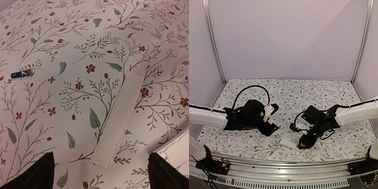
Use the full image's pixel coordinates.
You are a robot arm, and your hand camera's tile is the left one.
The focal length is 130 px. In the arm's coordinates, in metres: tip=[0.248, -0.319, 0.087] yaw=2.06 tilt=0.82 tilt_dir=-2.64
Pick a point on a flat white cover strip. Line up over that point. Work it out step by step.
Flat white cover strip: pixel (118, 118)
Spot straight below the gripper: (102, 153)
Offset right in the image ≈ 0.023 m
Offset up in the image ≈ 0.049 m
Image right, in the arm's axes = (cos(yaw), sin(yaw)) = (cos(2.06), sin(2.06)) = (-0.470, 0.883)
Image up, in the arm's axes = (-sin(yaw), cos(yaw)) = (-0.883, -0.470)
Move = offset right × image right + offset up × image up = 0.023 × (-0.470, 0.883) + 0.049 × (-0.883, -0.470) = (-0.054, -0.003) m
Goal = tip + move = (0.248, -0.319) + (-0.054, -0.003) = (0.194, -0.322) m
Length of the move = √((-0.054)² + (-0.003)²) = 0.054 m
Already lined up (within 0.02 m)? 0.054 ≥ 0.02, so no
